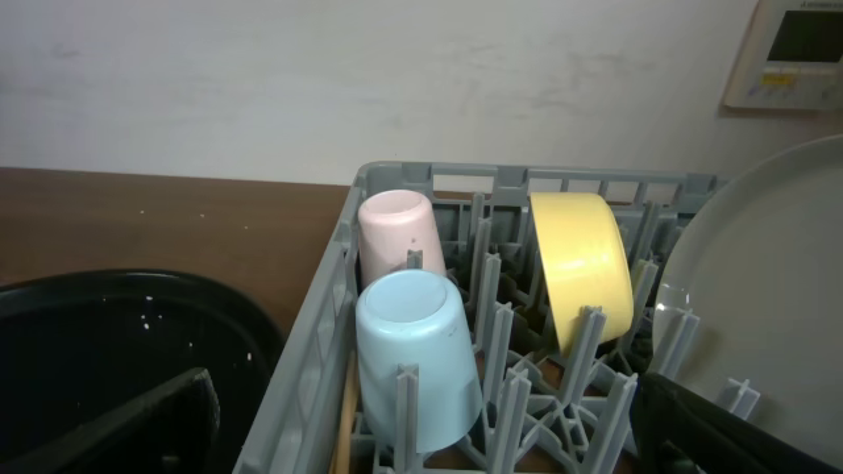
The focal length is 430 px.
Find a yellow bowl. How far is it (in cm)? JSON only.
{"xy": [581, 244], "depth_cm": 25.4}
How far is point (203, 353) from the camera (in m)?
0.33
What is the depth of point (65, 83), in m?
0.59
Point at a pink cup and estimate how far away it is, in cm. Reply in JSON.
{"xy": [397, 212], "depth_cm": 30.9}
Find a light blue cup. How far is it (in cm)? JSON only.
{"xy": [411, 314], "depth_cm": 21.8}
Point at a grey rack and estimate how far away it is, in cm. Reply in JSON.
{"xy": [543, 415], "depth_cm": 27.7}
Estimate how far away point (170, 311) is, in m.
0.37
